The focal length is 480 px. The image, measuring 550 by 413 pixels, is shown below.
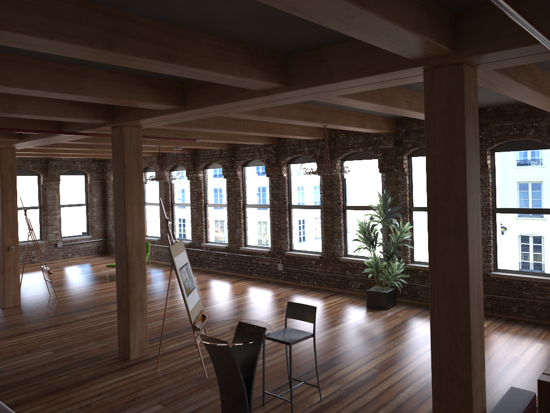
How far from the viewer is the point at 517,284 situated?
753 cm

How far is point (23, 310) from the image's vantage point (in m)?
8.97

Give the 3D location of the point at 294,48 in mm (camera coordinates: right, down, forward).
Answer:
(162, -1122, 3934)

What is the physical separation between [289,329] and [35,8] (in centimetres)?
384

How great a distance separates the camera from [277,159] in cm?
1074

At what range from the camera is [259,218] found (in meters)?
11.5

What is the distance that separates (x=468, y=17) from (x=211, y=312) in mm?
6750

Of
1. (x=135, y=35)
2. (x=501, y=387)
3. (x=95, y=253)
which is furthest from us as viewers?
(x=95, y=253)

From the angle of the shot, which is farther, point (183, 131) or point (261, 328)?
point (183, 131)

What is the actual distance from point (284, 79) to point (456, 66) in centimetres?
144

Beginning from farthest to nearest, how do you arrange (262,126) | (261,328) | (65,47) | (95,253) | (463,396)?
(95,253), (262,126), (261,328), (463,396), (65,47)

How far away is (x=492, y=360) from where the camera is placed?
19.4 feet

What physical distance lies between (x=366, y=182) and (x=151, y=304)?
481 cm

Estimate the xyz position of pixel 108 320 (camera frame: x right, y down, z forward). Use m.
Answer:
(-2.86, 2.33, 8.16)

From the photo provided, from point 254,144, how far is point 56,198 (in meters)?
7.69

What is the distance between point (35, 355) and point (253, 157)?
20.4 feet

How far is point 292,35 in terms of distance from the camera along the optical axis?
3.58 meters

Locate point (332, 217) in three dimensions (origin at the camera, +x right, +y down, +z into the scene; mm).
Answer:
(1193, 682, 9834)

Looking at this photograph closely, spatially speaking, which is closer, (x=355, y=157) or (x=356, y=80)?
(x=356, y=80)

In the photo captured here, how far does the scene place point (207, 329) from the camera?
4.49 metres

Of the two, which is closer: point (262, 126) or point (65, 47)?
point (65, 47)

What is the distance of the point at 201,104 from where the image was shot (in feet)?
16.3

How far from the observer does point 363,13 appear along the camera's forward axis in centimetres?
237
